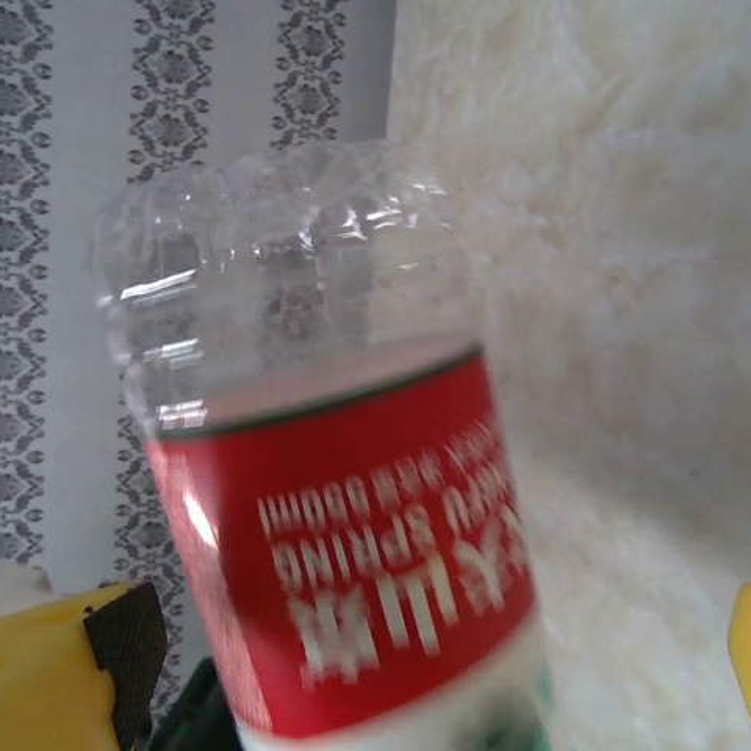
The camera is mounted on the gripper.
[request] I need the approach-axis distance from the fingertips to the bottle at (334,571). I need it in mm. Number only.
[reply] 9
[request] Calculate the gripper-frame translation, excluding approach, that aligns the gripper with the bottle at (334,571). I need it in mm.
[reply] 19 to the left and 0 up
